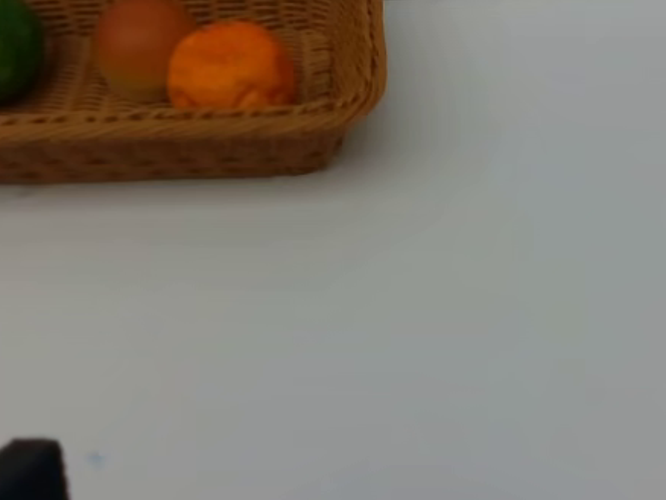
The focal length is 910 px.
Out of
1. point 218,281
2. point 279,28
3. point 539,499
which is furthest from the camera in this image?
point 279,28

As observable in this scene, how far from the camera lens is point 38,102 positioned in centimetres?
59.7

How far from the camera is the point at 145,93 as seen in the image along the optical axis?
1.874 ft

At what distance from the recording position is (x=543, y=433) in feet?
1.38

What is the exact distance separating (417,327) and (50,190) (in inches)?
9.41

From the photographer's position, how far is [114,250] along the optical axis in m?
0.52

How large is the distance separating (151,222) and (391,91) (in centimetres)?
18.0

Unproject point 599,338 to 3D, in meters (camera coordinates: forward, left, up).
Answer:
(0.454, -0.134, -0.044)

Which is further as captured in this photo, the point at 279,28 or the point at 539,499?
the point at 279,28

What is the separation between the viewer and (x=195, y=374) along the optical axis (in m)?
0.46

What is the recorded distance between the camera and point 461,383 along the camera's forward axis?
0.44 meters

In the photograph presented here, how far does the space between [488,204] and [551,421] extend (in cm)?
14.6

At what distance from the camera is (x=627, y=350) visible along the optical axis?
447 millimetres

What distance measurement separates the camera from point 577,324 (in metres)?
0.46

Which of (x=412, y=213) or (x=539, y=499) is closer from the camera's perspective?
(x=539, y=499)

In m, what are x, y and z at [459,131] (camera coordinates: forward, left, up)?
(0.567, -0.079, 0.074)

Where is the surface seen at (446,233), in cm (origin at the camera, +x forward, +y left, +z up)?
(50.9, -6.3, 0.9)

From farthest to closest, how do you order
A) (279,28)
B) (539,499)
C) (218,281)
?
1. (279,28)
2. (218,281)
3. (539,499)

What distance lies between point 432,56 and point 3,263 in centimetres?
30.2

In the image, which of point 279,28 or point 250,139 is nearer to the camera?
point 250,139

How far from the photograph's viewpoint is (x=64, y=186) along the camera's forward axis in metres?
0.56

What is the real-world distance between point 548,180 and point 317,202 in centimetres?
13.7

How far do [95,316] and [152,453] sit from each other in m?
0.09
